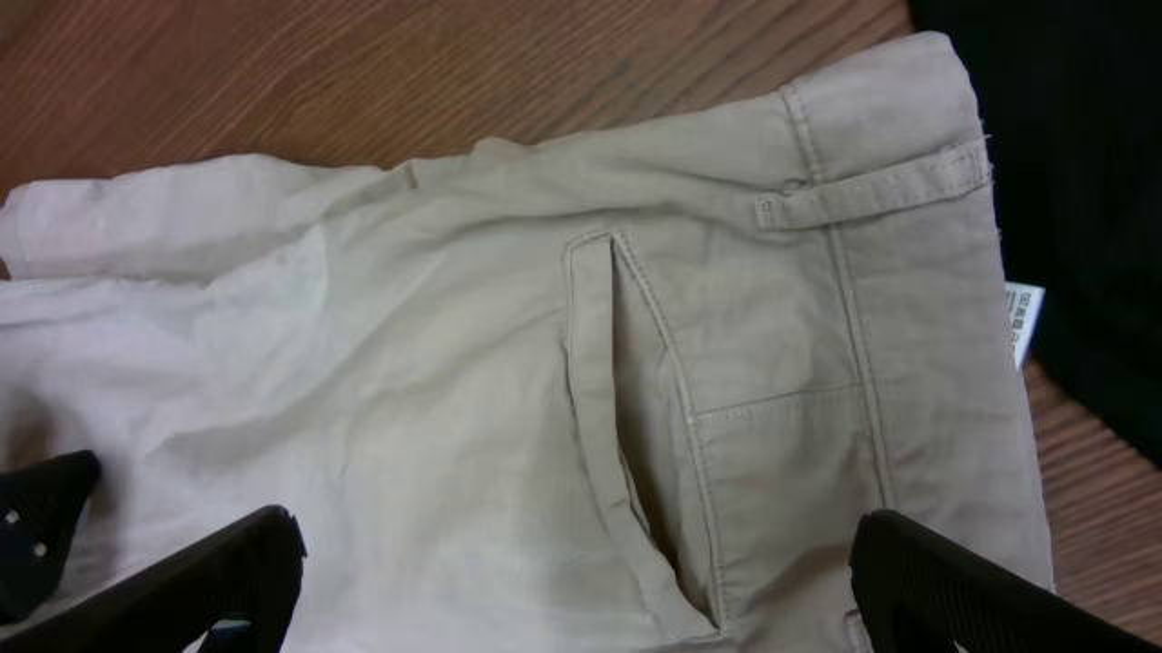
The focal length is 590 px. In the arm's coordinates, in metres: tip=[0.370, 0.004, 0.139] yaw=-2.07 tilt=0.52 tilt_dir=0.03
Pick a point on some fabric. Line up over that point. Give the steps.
Fabric: at (511, 292)
Going straight down, the gripper lands at: (677, 421)
Offset right in the image ≈ -0.072 m
Offset up in the image ≈ 0.051 m
Image right, in the arm's axes = (cos(yaw), sin(yaw)) = (cos(-2.07), sin(-2.07)) = (-0.479, -0.878)
Image up, in the arm's axes = (-sin(yaw), cos(yaw)) = (0.878, -0.479)
Move = offset right × image right + offset up × image up = -0.072 × (-0.479, -0.878) + 0.051 × (0.878, -0.479) = (0.079, 0.039) m
Target = tip + move = (0.370, 0.004) + (0.079, 0.039) = (0.449, 0.043) m
Length of the move = √(0.079² + 0.039²) = 0.088 m
Lined up already (within 0.02 m)? 0.088 ≥ 0.02, so no
